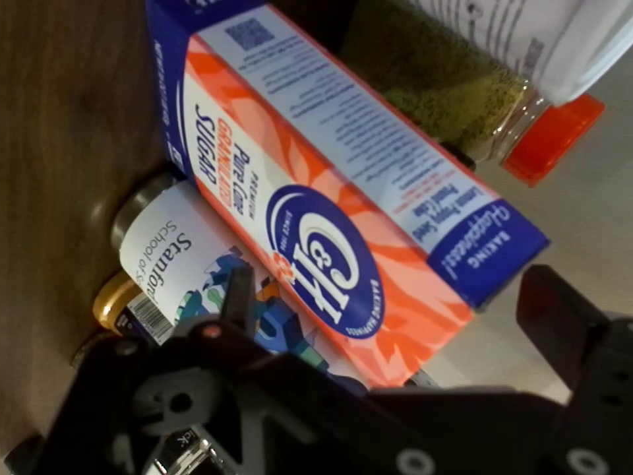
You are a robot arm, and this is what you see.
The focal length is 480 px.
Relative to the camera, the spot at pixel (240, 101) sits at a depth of 18 centimeters.
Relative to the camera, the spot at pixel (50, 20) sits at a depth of 17 centimeters.
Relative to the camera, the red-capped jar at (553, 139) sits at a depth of 25 centimeters.
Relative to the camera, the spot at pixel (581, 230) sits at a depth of 45 centimeters.
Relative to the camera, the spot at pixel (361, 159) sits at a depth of 16 centimeters.
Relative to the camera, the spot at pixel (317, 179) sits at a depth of 17 centimeters.
